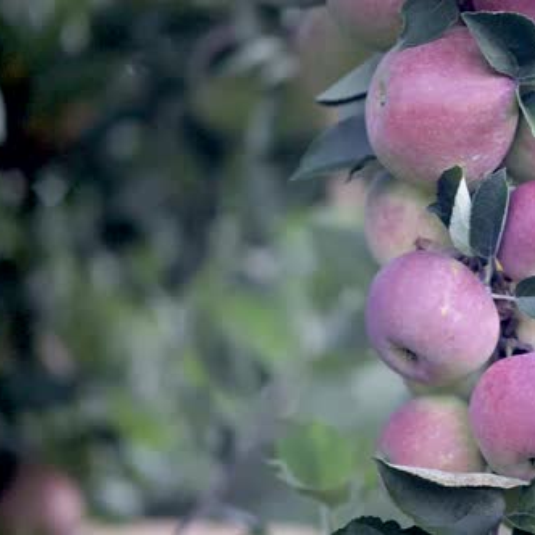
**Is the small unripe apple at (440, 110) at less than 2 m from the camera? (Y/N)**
Y

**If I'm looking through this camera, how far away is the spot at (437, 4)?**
0.741 m

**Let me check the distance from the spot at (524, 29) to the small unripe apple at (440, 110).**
0.054 m

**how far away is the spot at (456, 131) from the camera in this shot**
0.740 m

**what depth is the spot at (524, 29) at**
0.723 m

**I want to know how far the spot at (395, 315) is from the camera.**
0.737 m

